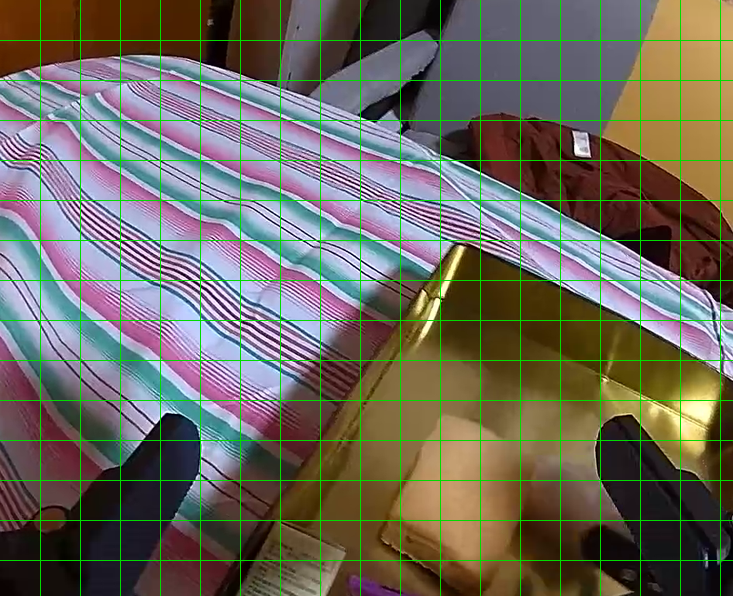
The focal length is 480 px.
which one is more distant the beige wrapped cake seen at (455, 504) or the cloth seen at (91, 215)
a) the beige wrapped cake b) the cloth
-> b) the cloth
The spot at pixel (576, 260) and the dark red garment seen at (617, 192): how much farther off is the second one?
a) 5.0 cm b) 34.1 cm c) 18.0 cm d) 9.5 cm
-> b) 34.1 cm
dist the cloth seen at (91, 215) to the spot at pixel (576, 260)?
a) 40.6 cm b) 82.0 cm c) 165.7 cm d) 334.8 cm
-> a) 40.6 cm
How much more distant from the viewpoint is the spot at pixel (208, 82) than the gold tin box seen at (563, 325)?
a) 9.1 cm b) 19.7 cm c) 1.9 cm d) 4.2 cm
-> b) 19.7 cm
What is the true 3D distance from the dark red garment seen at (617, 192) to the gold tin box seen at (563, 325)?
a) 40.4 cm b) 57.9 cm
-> b) 57.9 cm
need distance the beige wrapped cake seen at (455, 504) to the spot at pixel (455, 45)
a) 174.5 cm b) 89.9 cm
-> b) 89.9 cm
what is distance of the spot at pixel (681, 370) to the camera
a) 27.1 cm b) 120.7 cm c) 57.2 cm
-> a) 27.1 cm
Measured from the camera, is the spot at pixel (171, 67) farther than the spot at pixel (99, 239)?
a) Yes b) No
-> a) Yes
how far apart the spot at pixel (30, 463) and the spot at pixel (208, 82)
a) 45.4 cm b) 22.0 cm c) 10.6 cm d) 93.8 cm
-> a) 45.4 cm
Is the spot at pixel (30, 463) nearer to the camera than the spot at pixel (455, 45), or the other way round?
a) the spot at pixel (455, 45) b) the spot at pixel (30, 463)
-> b) the spot at pixel (30, 463)
